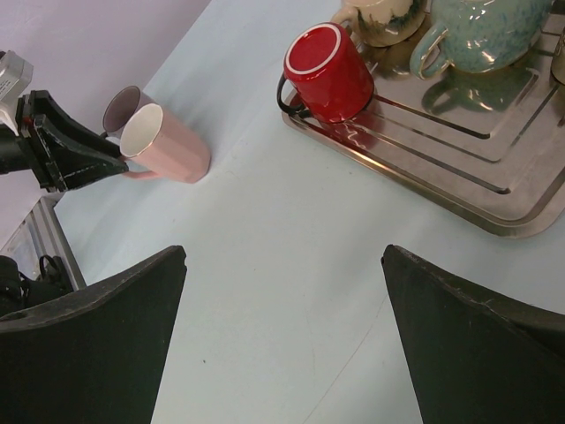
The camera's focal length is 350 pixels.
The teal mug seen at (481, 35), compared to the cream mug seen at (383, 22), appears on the right side in the image.
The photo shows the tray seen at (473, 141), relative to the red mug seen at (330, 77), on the right.
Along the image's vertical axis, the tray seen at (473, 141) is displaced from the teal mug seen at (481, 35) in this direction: down.
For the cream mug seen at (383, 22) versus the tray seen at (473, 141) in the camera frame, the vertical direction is up.
